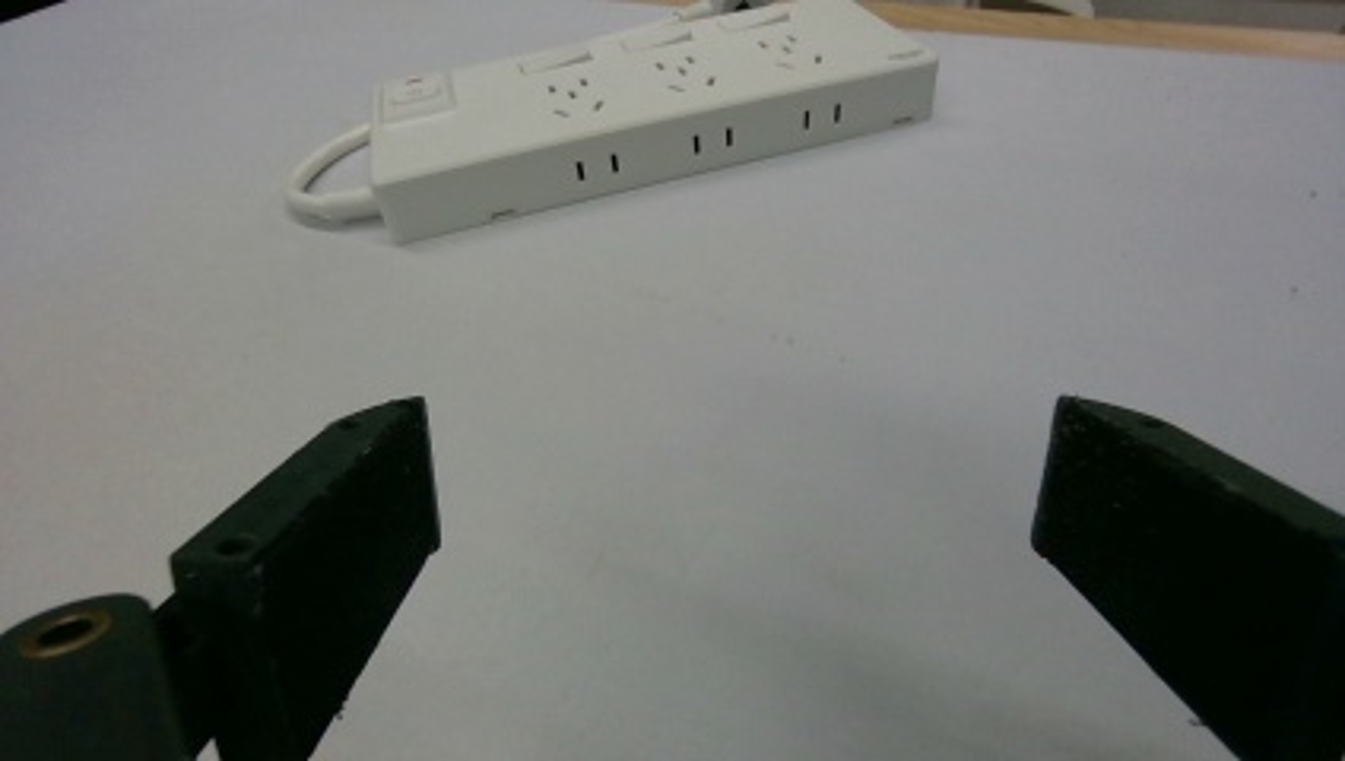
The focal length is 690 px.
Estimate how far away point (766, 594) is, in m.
0.14
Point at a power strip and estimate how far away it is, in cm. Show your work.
Location: (708, 90)
Edges: (292, 185), (913, 38)
Size in the image = sqrt((913 - 292)**2 + (185 - 38)**2) = 638 px
Real size ~ 25.3 cm
Depth = focal length * real size / size in the image = 690 * 25.3 / 638 = 27.4 cm
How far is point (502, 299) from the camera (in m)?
0.22
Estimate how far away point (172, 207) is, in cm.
27.7
